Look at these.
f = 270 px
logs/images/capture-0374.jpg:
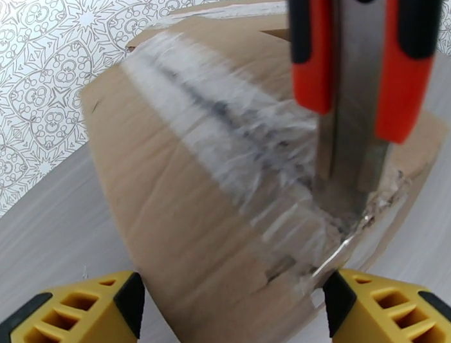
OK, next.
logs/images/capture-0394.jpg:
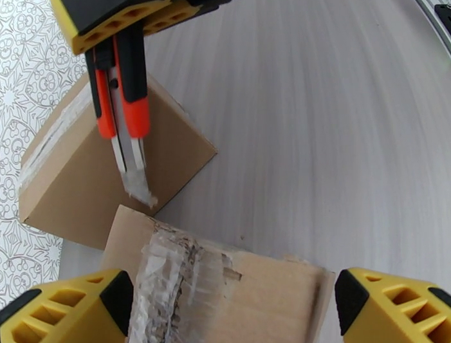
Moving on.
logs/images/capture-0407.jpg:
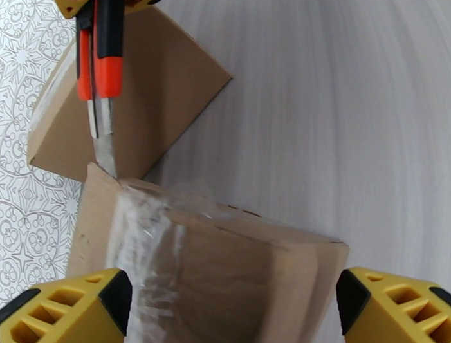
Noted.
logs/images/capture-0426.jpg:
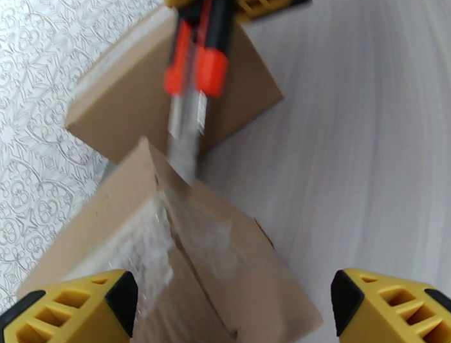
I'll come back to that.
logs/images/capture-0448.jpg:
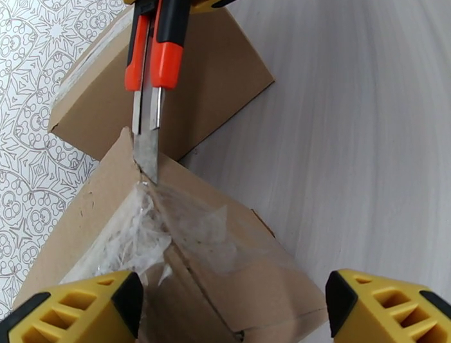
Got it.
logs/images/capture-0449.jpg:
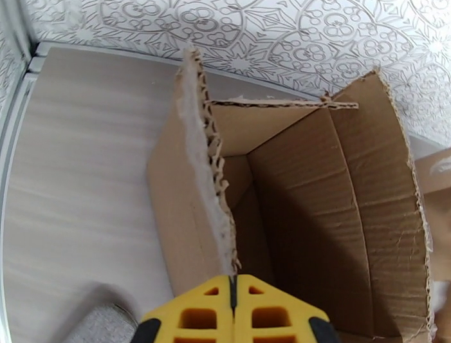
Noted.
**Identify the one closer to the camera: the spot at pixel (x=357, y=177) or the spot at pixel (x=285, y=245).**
The nearer to the camera, of the spot at pixel (x=357, y=177) and the spot at pixel (x=285, y=245), is the spot at pixel (x=357, y=177).

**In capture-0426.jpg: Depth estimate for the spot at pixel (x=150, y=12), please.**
The distance between the lens and the spot at pixel (x=150, y=12) is 300 mm.

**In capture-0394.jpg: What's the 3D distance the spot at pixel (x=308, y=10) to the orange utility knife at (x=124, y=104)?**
Taking depth into account, the spot at pixel (x=308, y=10) and the orange utility knife at (x=124, y=104) are 423 mm apart.

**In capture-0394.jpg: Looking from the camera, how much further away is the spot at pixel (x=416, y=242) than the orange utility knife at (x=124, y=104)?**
Along the optical axis, the spot at pixel (x=416, y=242) is offset behind the orange utility knife at (x=124, y=104) by 91 mm.

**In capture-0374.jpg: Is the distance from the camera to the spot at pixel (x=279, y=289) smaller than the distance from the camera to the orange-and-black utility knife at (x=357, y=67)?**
no

